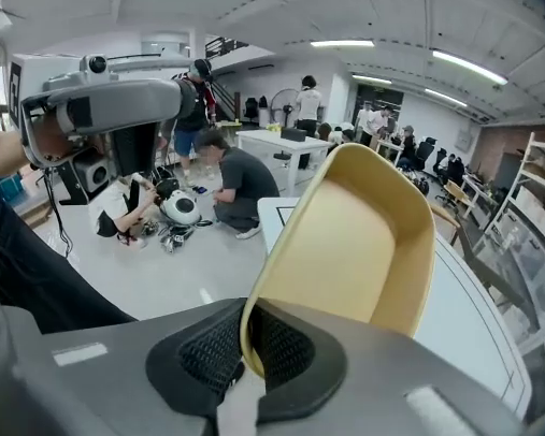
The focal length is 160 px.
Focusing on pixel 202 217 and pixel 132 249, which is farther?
pixel 202 217

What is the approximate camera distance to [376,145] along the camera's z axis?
3.449 metres

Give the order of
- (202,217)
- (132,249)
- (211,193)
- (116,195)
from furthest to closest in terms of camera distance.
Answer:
(211,193)
(202,217)
(132,249)
(116,195)

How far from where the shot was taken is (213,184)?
221.0 centimetres

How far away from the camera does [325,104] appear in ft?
14.277

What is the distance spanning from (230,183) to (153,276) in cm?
92.2

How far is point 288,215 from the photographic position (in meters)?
0.427

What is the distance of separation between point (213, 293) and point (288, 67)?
622.4 centimetres

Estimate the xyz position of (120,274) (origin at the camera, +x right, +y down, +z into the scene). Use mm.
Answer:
(-1181, 462, 925)

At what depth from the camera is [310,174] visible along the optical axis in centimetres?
293.4

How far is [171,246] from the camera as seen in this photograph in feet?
3.715

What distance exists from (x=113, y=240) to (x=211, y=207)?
1.090 m

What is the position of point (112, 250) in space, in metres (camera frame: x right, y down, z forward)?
(-1.442, 0.313, 1.052)

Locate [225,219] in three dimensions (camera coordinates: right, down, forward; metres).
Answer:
(-0.365, 0.014, 1.220)

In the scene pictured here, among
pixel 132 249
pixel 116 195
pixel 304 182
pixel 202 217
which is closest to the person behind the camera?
pixel 116 195

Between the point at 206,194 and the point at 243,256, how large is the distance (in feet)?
3.520

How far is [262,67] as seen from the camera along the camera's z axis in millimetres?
4348

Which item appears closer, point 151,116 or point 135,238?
point 151,116

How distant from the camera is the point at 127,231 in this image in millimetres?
1107

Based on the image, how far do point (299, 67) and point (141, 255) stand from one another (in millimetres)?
6102

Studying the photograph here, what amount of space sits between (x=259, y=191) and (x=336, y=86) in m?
5.264

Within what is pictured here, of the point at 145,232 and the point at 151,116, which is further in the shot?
the point at 145,232

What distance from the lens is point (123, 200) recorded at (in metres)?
0.887
